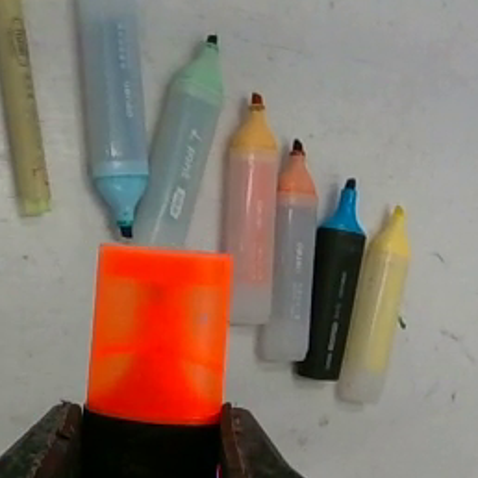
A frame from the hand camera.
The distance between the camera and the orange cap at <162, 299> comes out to 13.4cm.
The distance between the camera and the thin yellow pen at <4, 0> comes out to 26.4cm.
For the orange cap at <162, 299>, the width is 2.5cm.
